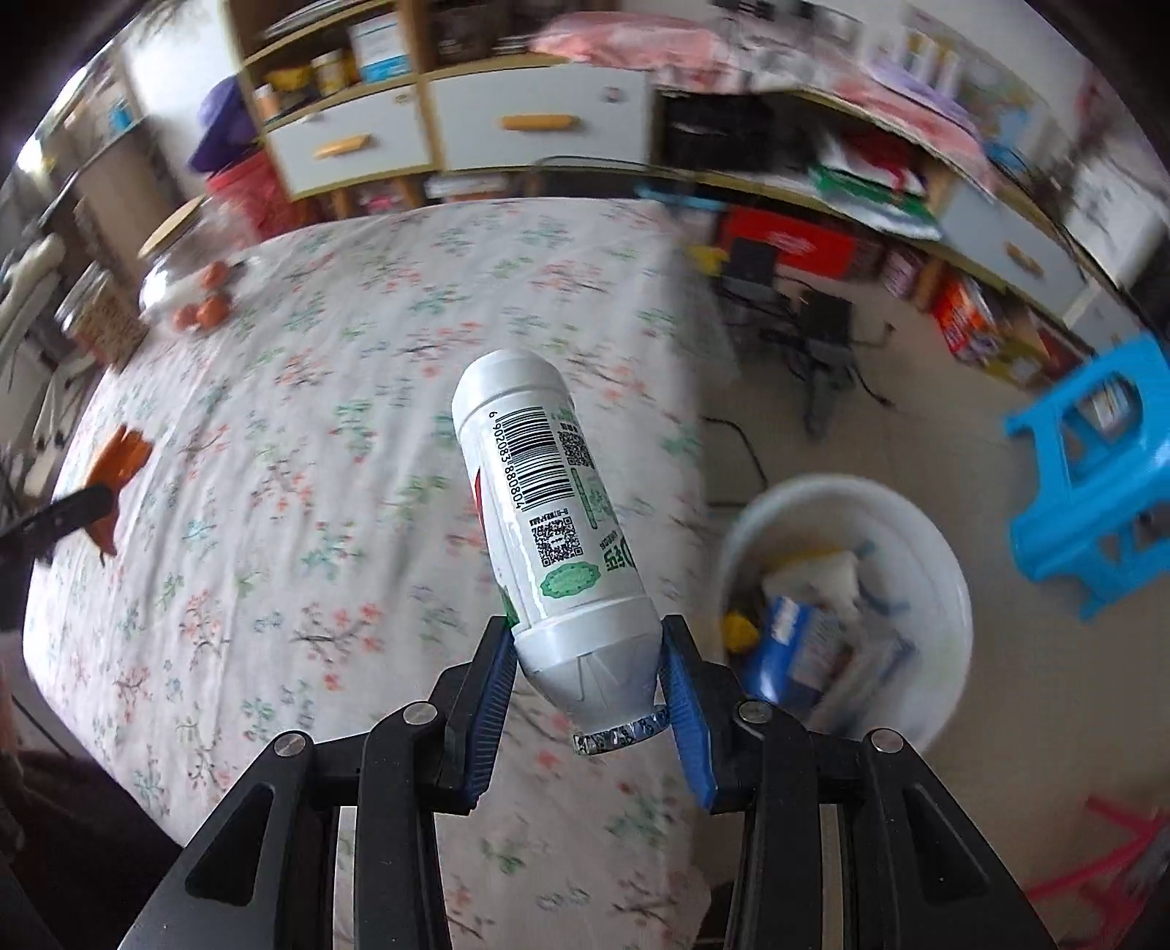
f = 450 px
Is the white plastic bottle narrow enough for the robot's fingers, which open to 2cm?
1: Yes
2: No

2

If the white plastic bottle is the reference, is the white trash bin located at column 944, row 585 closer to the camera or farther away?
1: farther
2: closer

1

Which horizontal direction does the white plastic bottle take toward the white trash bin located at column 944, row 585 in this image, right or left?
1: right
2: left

1

